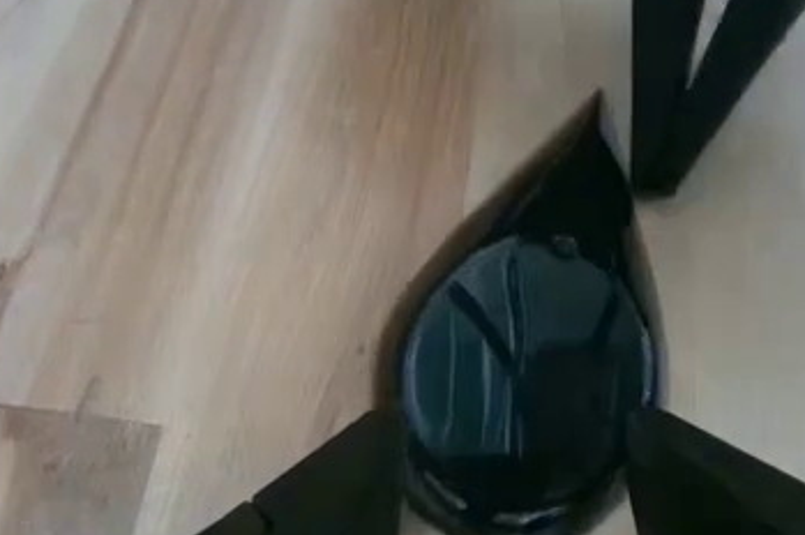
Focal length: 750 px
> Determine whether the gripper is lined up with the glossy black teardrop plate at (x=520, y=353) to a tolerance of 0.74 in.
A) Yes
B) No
A
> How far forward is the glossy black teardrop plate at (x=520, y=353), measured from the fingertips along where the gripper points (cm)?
1.4 cm
